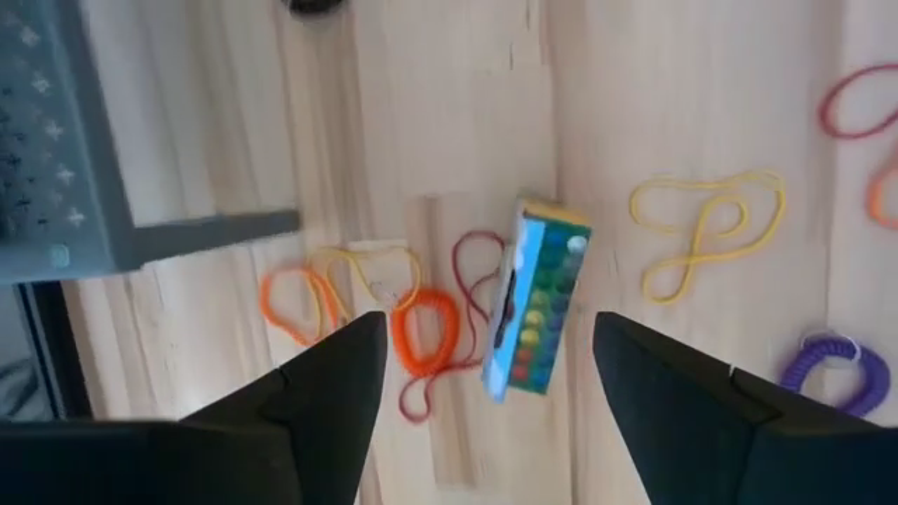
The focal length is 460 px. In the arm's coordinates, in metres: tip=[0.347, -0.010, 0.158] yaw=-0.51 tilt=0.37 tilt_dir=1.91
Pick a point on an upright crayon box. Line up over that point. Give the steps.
Upright crayon box: pixel (533, 300)
Where the gripper would land: (527, 291)
Offset right in the image ~ 0.002 m
Offset up in the image ~ -0.003 m
Image right, in the arm's axes = (cos(yaw), sin(yaw)) = (cos(-0.51), sin(-0.51)) = (0.873, -0.488)
Image up, in the arm's axes = (-sin(yaw), cos(yaw)) = (0.488, 0.873)
Move = offset right * image right + offset up * image up = 0.002 * (0.873, -0.488) + (-0.003) * (0.488, 0.873) = (0.000, -0.004) m
Target = tip + move = (0.347, -0.010) + (0.000, -0.004) = (0.347, -0.014) m
Distance to move = sqrt(0.000**2 + (-0.004)**2) = 0.004 m
Lined up to begin with (within 0.02 m)? 0.004 < 0.02, so yes
